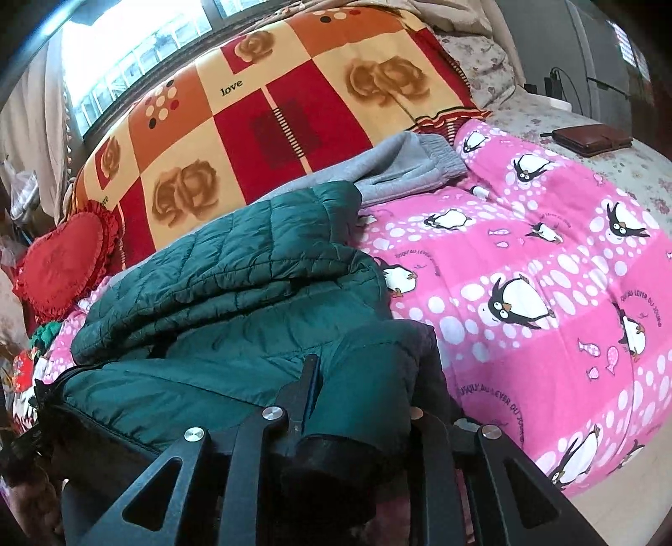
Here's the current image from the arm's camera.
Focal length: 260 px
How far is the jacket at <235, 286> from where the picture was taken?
0.194 m

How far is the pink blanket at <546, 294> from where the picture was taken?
0.157 m

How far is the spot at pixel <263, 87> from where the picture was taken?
0.418 m

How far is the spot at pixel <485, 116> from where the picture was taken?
0.390 m

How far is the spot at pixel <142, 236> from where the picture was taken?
0.509 m

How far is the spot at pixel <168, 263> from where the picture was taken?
0.234 m

